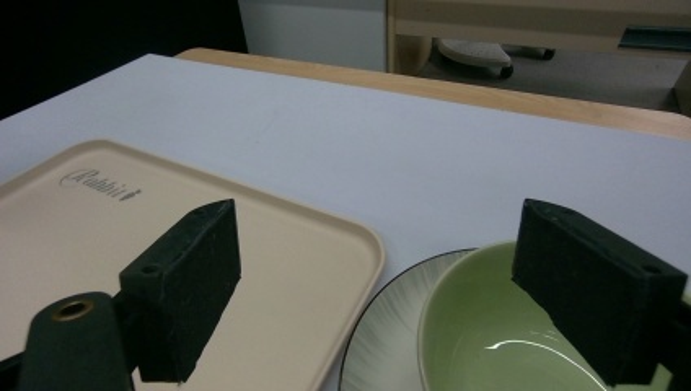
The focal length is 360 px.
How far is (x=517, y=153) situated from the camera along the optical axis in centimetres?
33.6

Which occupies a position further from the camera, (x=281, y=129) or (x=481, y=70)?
(x=481, y=70)

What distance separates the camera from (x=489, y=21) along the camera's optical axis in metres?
1.243

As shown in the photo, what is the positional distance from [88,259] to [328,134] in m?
0.244

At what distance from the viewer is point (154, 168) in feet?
1.182

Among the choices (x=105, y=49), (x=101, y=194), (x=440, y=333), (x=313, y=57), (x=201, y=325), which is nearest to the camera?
(x=201, y=325)

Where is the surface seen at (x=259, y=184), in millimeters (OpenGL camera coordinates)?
(-79, 10, -331)

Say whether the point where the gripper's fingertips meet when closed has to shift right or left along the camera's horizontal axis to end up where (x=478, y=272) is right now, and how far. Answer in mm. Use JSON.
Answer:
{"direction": "right", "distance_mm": 56}

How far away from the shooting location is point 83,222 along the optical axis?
1.012 ft

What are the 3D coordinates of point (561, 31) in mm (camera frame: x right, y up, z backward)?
(717, 542, -1164)

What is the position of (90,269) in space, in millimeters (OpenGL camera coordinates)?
(-194, -57, -268)

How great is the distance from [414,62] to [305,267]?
169.2 cm

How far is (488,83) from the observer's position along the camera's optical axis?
1.673m

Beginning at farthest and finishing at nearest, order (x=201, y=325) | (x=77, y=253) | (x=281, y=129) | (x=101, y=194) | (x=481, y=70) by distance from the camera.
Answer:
1. (x=481, y=70)
2. (x=281, y=129)
3. (x=101, y=194)
4. (x=77, y=253)
5. (x=201, y=325)

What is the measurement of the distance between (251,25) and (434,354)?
5.552 feet

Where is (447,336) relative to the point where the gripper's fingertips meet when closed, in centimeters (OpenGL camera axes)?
(4.1, -6.3, -6.0)

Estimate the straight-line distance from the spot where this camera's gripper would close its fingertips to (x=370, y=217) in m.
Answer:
0.177

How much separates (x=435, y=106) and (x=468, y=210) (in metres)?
0.175

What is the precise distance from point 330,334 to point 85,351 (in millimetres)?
179

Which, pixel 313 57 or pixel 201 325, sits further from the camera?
pixel 313 57

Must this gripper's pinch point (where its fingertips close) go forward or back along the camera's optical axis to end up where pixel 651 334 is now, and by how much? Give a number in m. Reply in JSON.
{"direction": "back", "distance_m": 0.049}

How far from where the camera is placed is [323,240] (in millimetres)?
271

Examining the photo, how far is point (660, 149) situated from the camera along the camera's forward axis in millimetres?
326

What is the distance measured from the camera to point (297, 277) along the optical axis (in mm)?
248

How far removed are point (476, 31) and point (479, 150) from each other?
1145mm

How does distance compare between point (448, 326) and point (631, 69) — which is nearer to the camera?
point (448, 326)

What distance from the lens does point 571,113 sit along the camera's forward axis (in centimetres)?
42.0
